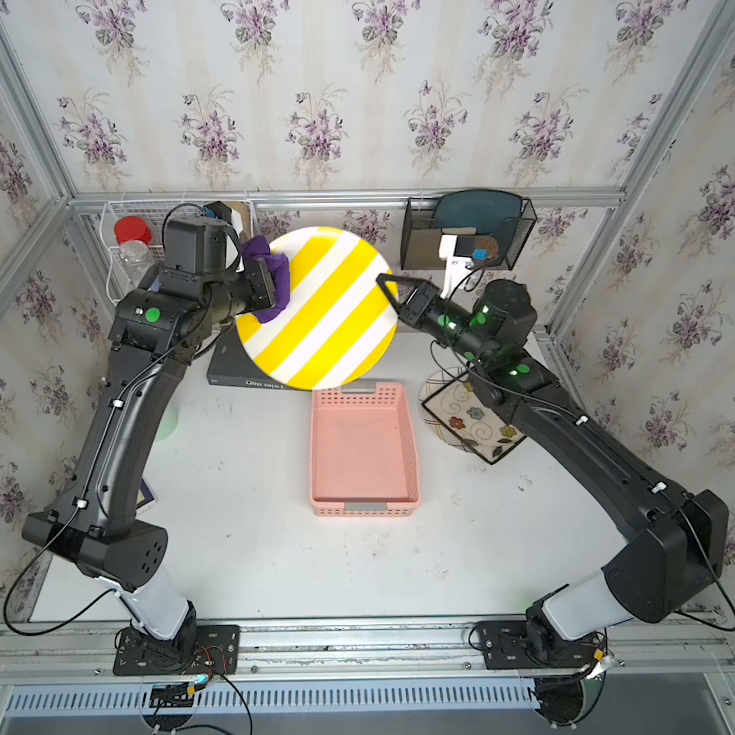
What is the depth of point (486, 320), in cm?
55.2
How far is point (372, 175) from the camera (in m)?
0.964
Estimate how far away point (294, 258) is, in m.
0.704
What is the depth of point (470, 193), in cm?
91.0
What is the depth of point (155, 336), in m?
0.439
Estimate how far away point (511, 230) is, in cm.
96.2
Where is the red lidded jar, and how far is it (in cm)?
(125, 228), 92.8 cm
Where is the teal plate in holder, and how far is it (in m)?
(488, 214), 0.939 m
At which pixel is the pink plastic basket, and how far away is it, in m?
(356, 425), 1.038 m
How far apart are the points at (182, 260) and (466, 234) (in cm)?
67.0
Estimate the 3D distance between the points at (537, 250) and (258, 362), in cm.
79.2
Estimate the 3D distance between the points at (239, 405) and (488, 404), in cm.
65.8
